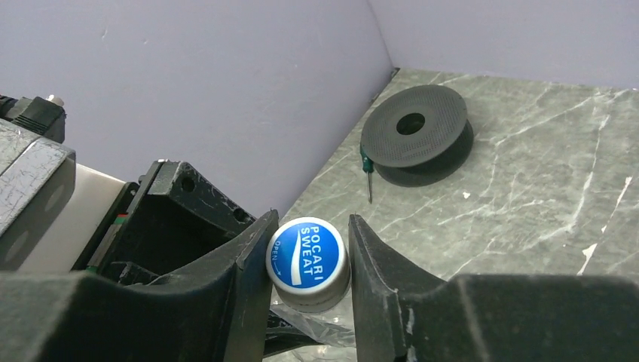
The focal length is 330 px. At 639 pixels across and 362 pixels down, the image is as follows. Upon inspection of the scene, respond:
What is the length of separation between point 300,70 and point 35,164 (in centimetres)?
62.4

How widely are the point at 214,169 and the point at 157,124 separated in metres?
0.128

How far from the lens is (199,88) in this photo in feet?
1.845

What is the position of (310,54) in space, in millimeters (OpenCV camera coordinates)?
(-31, -261, 684)

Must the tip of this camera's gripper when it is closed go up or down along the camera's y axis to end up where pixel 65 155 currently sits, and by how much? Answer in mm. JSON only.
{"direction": "up", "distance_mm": 26}

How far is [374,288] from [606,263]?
0.482 meters

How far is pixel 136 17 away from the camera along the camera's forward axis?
18.76 inches

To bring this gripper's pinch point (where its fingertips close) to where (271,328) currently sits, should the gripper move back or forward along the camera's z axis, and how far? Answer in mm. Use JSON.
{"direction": "forward", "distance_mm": 20}

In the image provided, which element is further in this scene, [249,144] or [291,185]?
[291,185]

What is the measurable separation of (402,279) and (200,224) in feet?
0.393

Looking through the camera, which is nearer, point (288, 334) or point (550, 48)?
point (288, 334)

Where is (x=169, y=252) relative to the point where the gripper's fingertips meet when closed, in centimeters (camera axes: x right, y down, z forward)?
(-6.9, 1.6, 0.7)

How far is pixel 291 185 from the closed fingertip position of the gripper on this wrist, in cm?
59.9

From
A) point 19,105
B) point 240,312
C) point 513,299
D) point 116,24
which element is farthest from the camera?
point 116,24

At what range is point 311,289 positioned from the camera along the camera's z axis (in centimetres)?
11.0

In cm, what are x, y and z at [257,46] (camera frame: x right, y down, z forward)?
(-12.7, -24.7, 60.6)

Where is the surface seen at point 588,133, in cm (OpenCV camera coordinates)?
(40.8, -7.1, 50.1)

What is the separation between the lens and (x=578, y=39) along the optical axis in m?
0.510

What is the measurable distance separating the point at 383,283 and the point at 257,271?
1.83 inches

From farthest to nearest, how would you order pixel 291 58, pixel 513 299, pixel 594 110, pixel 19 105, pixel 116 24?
pixel 291 58 → pixel 594 110 → pixel 116 24 → pixel 19 105 → pixel 513 299

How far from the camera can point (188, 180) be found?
0.160m

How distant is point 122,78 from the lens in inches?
19.18

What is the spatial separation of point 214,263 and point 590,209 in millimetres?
530

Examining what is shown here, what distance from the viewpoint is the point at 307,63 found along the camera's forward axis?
685 millimetres

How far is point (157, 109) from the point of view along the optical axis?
53.0 cm

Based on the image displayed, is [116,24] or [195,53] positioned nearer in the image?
[116,24]

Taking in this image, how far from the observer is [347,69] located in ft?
2.481
